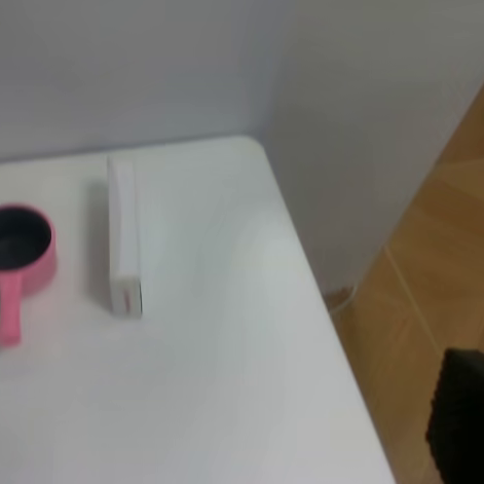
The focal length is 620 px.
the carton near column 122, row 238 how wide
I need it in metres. About 0.028 m.
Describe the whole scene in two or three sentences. A white tabletop with a rounded corner holds a pink mug with a dark interior and a narrow white box. Plain pale grey surfaces stand behind and beside the table. A brown tiled floor shows on the right, and a black object pokes in at the right edge.
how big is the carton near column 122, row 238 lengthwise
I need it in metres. 0.165 m or so.
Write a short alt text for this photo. A pink mug and a slim white box on a white table, seen from above.
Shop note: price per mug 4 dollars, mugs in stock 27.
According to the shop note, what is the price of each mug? 4 dollars
